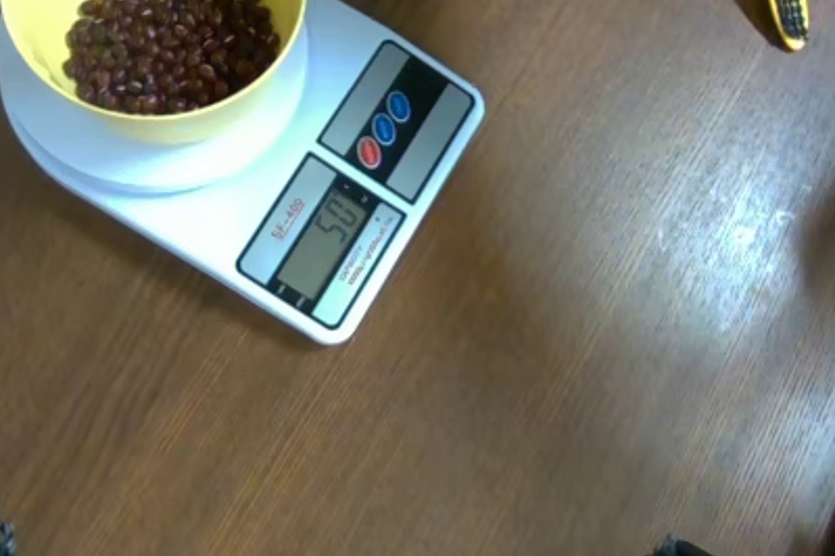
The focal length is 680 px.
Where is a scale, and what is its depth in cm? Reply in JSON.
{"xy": [284, 203], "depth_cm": 31.7}
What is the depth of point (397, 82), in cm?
33.6
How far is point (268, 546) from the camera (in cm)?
30.7
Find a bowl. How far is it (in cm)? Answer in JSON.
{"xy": [42, 17], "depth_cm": 28.1}
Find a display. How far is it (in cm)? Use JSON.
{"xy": [341, 216], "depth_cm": 32.1}
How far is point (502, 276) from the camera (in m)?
0.34
